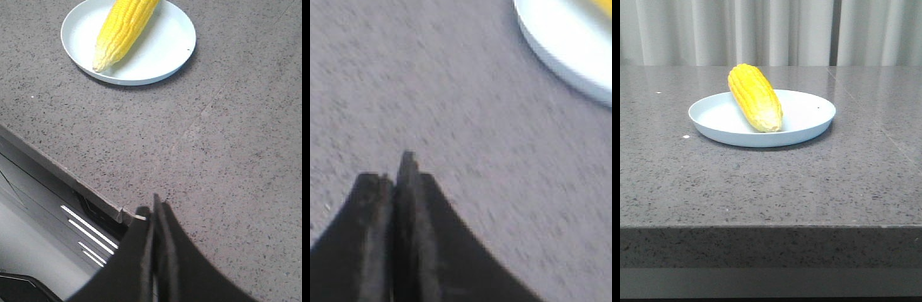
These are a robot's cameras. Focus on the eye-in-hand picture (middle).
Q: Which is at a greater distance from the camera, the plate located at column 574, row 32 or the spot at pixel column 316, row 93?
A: the plate located at column 574, row 32
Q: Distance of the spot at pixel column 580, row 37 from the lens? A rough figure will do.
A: about 16 in
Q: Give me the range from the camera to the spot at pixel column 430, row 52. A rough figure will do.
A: about 15 in
